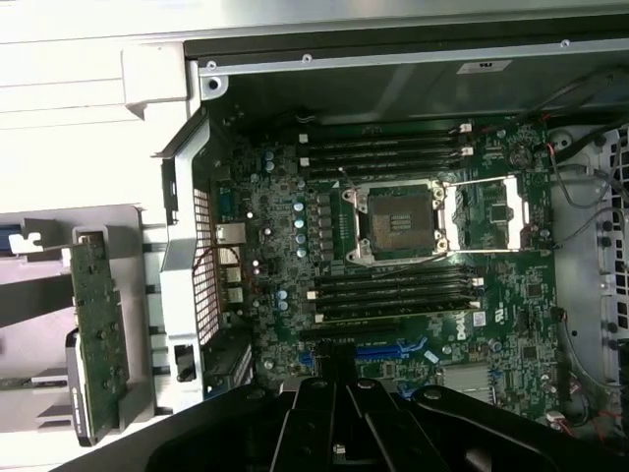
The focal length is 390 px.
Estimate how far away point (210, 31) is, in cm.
19.9
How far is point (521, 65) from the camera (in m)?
0.244
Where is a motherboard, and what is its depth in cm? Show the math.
Location: (391, 240)
Edge pixels: (378, 124), (390, 380)
Size in the image = sqrt((390 - 378)^2 + (380 - 124)^2) = 256 px
Actual size: about 23.4 cm
Depth = focal length * actual size / size in the image = 390 * 23.4 / 256 = 35.6 cm
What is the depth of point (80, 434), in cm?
29.3
